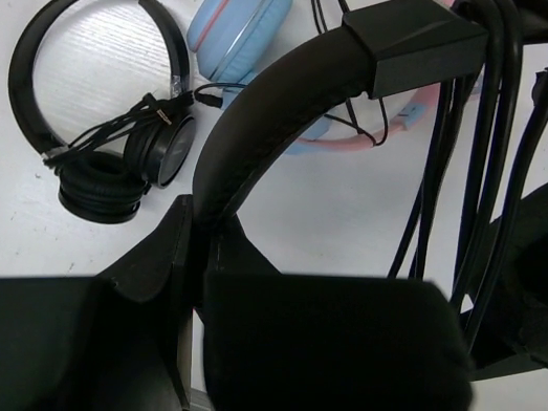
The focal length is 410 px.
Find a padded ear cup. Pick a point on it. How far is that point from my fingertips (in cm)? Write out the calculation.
Where the fingertips would meet: pixel (206, 209), depth ≈ 14.9 cm
Padded ear cup: pixel (101, 191), depth ≈ 31.1 cm
Ahead = object depth - fingertip depth = 31.1 - 14.9 = 16.2 cm
Right of the fingertips ≈ -8.6 cm
Down from the fingertips ≈ 0.5 cm
Distance = √(ahead² + right² + down²) = √(16.2² + (-8.6)² + 0.5²) = 18.3 cm
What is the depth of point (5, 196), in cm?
37.9
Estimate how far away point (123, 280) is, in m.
0.08
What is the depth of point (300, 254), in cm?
39.4
